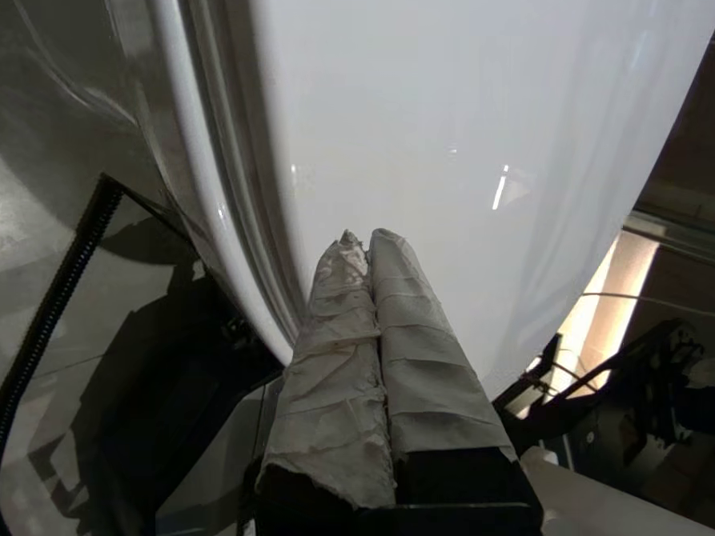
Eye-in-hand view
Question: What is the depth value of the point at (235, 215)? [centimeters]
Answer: 20.5 centimeters.

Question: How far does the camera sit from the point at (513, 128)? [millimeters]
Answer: 257 millimeters.

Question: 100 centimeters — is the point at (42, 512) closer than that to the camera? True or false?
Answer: True.

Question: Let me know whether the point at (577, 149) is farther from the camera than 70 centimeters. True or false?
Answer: False.

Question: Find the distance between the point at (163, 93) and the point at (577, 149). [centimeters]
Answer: 23.3 centimeters.

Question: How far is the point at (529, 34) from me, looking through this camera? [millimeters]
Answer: 238 millimeters.

